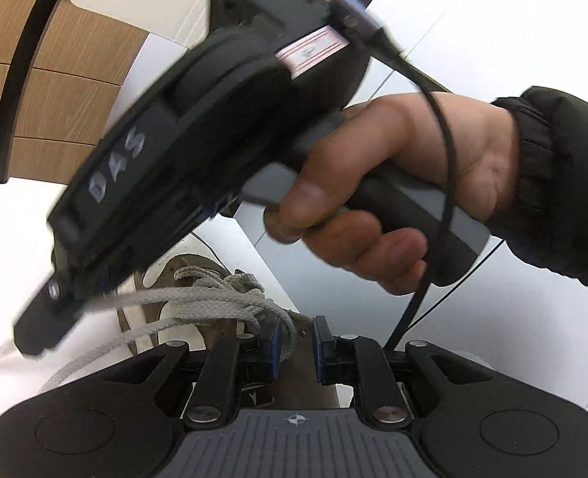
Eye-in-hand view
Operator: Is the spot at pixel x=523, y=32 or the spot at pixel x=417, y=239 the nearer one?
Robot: the spot at pixel x=417, y=239
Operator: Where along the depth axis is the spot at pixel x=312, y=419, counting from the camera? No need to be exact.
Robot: about 59 mm
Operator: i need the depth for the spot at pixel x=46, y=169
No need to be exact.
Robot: about 509 mm
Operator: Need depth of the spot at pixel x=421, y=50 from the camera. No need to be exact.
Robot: about 492 mm
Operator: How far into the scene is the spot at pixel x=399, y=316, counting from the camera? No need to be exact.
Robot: about 518 mm
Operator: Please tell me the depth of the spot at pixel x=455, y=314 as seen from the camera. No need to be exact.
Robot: about 456 mm
